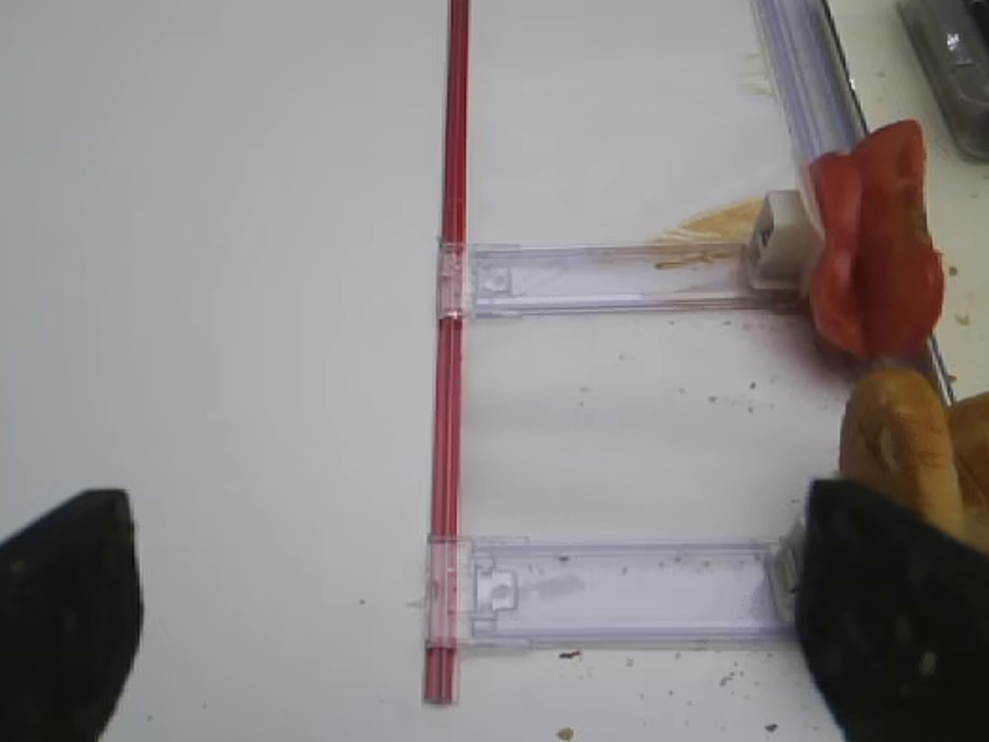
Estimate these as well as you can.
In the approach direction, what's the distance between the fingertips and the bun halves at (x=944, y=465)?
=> 11.8 centimetres
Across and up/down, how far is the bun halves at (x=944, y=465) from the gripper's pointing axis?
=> 13.0 centimetres to the right / 5.4 centimetres down
